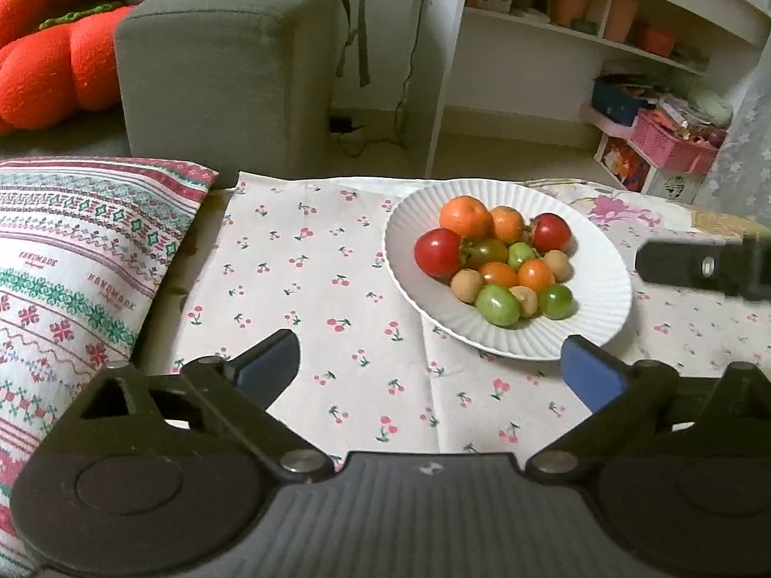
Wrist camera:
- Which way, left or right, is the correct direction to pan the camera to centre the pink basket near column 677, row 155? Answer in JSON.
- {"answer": "right"}
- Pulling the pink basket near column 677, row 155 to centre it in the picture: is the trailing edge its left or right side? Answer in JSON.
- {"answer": "right"}
